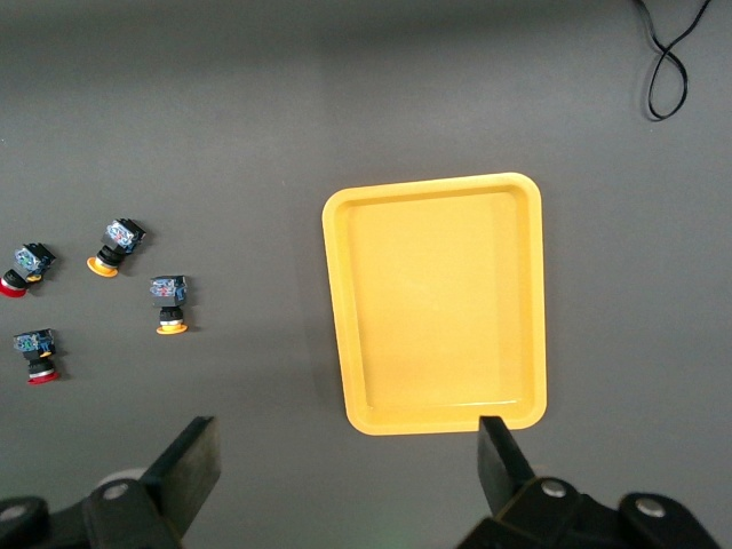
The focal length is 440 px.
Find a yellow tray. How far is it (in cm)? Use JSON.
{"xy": [440, 302], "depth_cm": 58.7}
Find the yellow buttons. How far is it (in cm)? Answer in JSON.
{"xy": [113, 246], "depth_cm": 59.5}
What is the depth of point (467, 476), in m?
0.639
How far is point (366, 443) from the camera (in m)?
0.645
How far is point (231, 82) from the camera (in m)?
0.560
